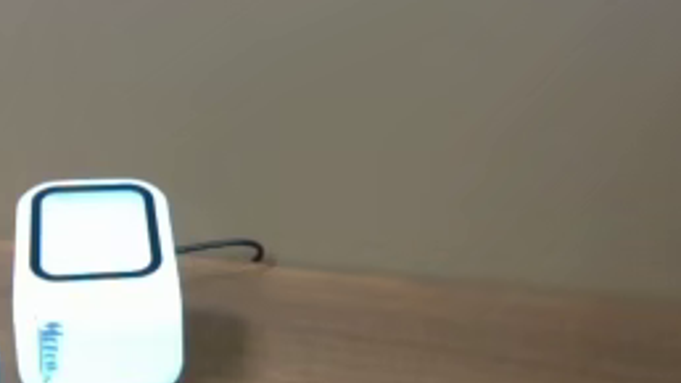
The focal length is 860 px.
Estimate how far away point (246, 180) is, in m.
0.62
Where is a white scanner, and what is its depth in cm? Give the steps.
Position in the image: (101, 323)
Edges: (14, 290), (180, 290)
Size in pixels = 180 − 14 = 166 px
Real size ≈ 8.8 cm
Depth = focal length × real size / size in pixels = 860 × 8.8 / 166 = 45.6 cm
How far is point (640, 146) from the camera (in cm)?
56.7
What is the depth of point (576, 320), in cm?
57.7
